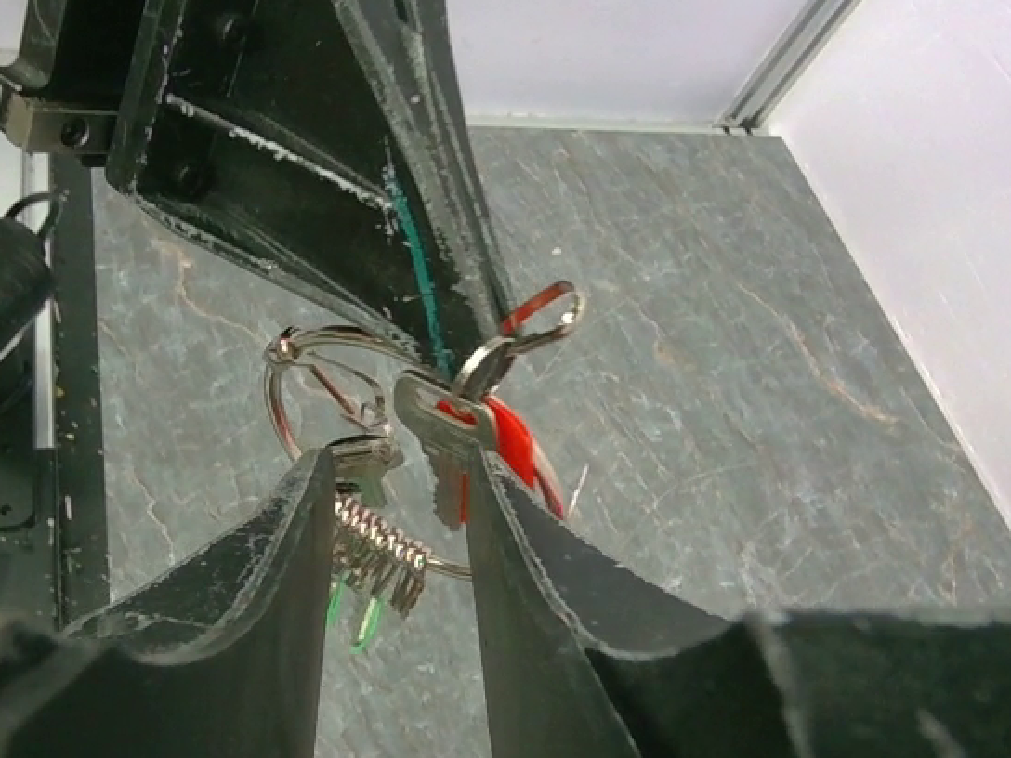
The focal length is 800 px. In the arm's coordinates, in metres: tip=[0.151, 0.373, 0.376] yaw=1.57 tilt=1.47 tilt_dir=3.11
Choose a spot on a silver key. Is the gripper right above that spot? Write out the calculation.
Silver key: at (456, 428)
Spot straight below the gripper: (241, 749)
Offset right in the image ~ 0.012 m
Offset up in the image ~ 0.010 m
Image right, in the arm's axes = (cos(yaw), sin(yaw)) = (cos(1.57), sin(1.57)) = (0.001, 1.000)
Image up, in the arm's axes = (-sin(yaw), cos(yaw)) = (-1.000, 0.001)
Move = offset right * image right + offset up * image up = 0.012 * (0.001, 1.000) + 0.010 * (-1.000, 0.001) = (-0.010, 0.012) m
Target = tip + move = (0.151, 0.373) + (-0.010, 0.012) = (0.141, 0.385) m
Length of the move = sqrt((-0.010)**2 + 0.012**2) = 0.016 m
Lined up (within 0.02 m)? 0.016 < 0.02, so yes
